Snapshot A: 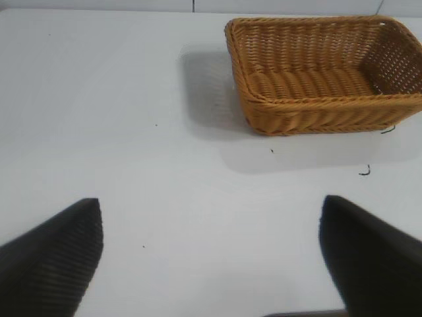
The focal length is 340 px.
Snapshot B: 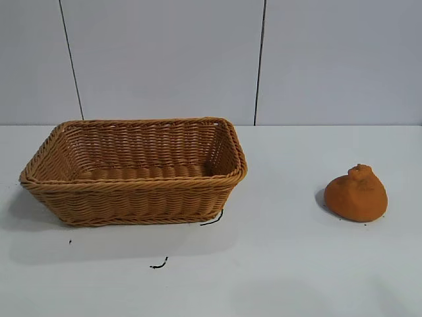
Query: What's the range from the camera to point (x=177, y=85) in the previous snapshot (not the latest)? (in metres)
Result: About 0.538 m.
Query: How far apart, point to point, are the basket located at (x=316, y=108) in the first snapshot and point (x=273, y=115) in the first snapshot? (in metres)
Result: They're about 0.050 m apart.
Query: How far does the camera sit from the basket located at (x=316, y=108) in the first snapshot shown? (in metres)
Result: The camera is 0.402 m from the basket located at (x=316, y=108) in the first snapshot shown.
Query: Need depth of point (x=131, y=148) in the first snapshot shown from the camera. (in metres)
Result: 0.450 m, roughly.
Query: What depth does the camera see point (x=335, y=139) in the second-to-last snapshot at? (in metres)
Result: 0.481 m, roughly.
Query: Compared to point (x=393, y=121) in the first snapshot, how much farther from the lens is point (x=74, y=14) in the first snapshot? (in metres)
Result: 0.162 m.
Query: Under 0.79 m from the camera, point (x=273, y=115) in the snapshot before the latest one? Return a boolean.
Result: True
